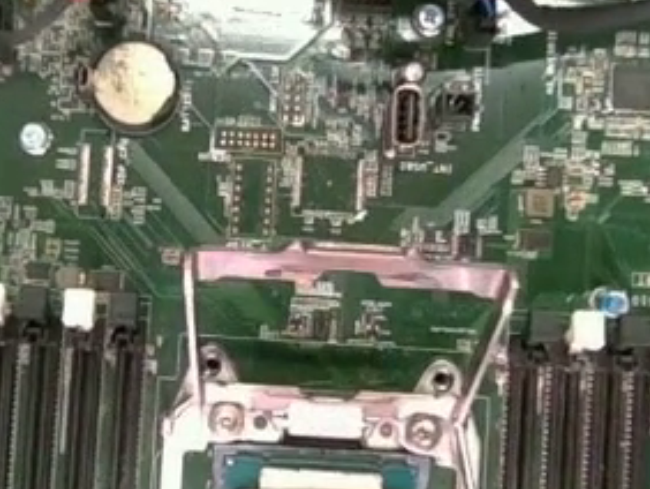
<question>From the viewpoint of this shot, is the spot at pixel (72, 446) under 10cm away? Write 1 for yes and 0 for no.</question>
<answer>0</answer>
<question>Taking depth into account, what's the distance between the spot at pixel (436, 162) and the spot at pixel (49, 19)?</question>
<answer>9.8cm</answer>
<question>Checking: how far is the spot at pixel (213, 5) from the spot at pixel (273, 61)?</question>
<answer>2.0cm</answer>
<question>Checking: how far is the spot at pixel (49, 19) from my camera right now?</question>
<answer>20.6cm</answer>
